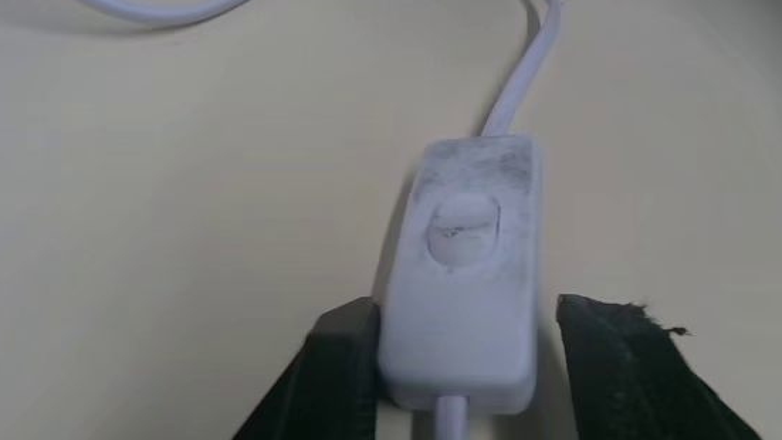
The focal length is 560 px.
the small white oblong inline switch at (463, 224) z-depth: 4.0 inches
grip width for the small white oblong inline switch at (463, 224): 0.5 inches
